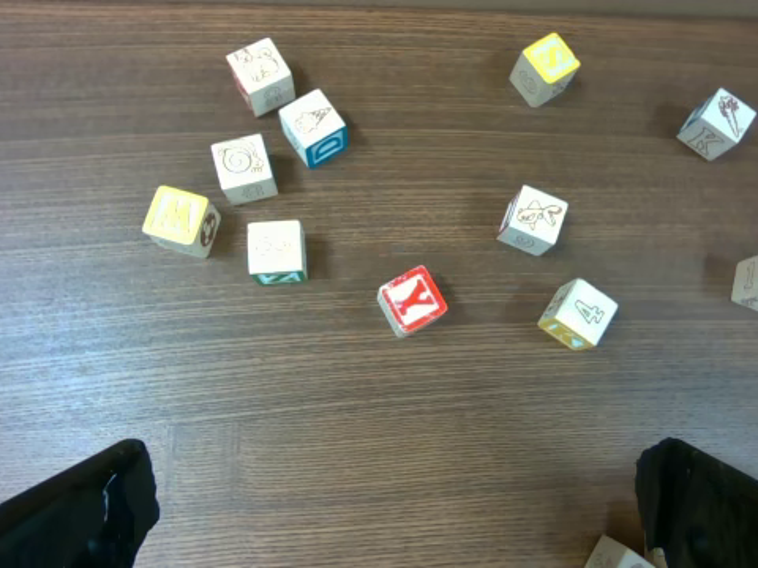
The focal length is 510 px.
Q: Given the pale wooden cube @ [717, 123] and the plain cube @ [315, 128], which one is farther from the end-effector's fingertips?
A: pale wooden cube
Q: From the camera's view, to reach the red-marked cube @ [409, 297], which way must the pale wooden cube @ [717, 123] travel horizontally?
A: left
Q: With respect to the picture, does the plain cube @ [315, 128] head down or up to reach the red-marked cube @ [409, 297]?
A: down
